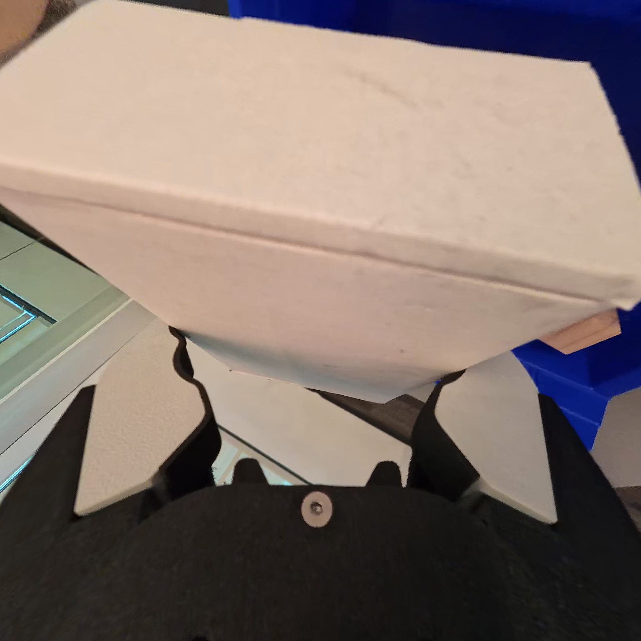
Q1. Of the spot at (323, 224) and the spot at (618, 63), which has the smaller depth?
A1. The spot at (323, 224).

Q2. Out of the spot at (623, 447) and the spot at (299, 228), which is closer in?
A2. The spot at (299, 228).

Q3. Camera-to-spot at (255, 198) range?
A3. Approx. 3.7cm.

Q4. Which of the spot at (434, 371) and the spot at (402, 422) is at the front, depth-wise?
A4. The spot at (434, 371).

Q5. What's the length of the vector from the spot at (255, 198) to the spot at (299, 228)?
A5. Approx. 0.7cm.

Q6. Please estimate how far the spot at (618, 63) lies from the spot at (323, 224).
A6. Approx. 21.2cm.

